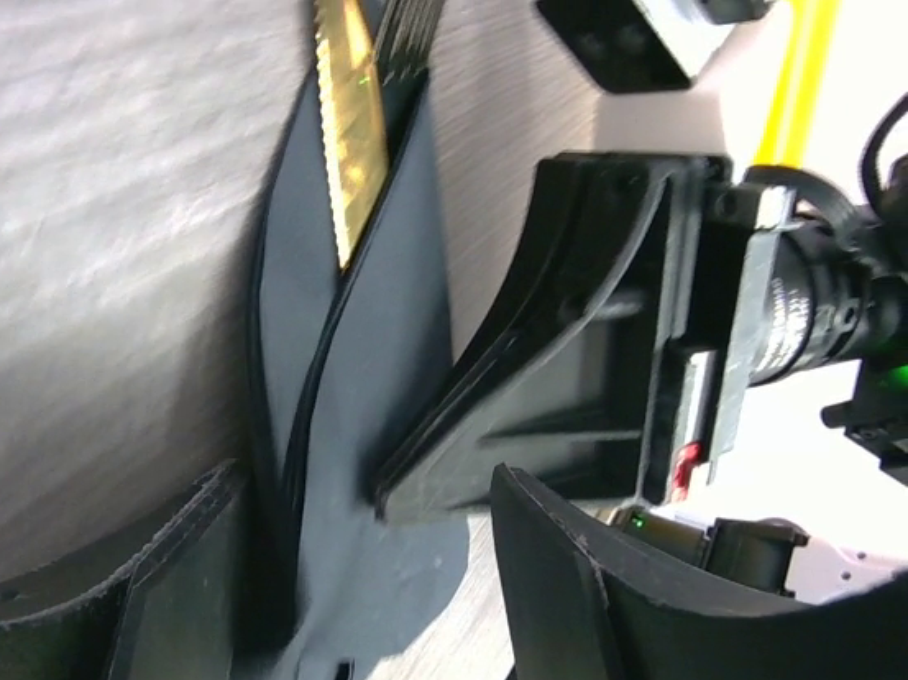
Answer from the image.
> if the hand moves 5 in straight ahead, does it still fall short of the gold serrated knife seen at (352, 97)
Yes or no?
no
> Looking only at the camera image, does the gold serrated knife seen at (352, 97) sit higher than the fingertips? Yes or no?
Yes.
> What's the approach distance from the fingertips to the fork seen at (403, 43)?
Looks like 9.0 cm.
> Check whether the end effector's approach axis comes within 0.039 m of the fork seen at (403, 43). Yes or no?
no
